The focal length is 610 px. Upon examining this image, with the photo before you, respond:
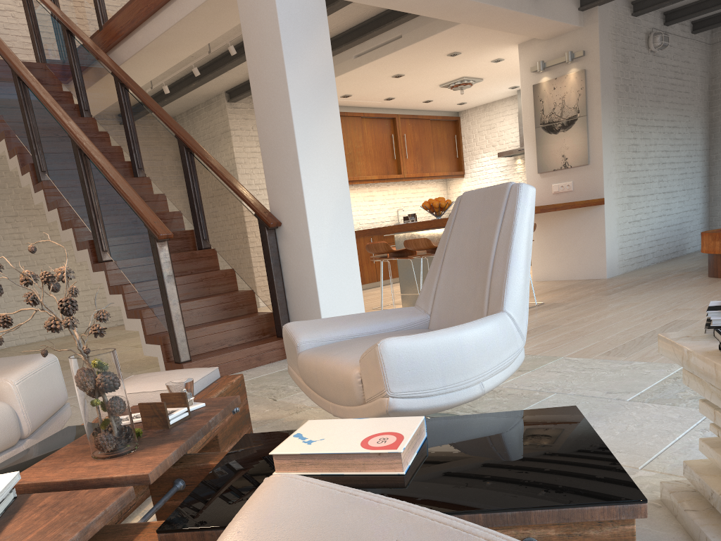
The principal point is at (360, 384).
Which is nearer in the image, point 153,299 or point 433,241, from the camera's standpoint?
point 153,299

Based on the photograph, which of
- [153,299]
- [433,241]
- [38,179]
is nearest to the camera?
[153,299]

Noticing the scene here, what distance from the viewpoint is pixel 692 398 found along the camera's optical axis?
267 centimetres

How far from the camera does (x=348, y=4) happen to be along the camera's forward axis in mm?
5578

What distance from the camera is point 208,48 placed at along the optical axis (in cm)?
671

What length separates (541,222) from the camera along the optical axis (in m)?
7.65

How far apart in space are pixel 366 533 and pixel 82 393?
108cm

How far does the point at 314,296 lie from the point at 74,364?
315 cm

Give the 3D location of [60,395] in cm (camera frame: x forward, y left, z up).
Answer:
(289, 141, -5)

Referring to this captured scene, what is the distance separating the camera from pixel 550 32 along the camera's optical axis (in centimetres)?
672

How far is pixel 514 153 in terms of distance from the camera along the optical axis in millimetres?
10165

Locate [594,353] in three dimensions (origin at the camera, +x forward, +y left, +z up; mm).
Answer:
(3704, -1413, 191)

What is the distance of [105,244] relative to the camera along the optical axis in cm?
482

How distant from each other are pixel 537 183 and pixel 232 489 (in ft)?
23.5

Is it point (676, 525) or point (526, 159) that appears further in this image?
point (526, 159)

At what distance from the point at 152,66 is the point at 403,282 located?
11.4 feet

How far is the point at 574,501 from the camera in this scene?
114cm

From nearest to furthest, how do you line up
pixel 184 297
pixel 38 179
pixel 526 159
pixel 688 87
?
pixel 184 297
pixel 38 179
pixel 526 159
pixel 688 87

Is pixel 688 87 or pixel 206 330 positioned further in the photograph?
pixel 688 87

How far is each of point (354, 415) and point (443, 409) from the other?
34cm

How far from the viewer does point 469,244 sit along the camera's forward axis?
264cm

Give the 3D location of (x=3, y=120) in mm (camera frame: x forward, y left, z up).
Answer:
(5985, 3484, 2581)

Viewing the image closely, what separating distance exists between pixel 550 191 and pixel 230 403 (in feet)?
21.5
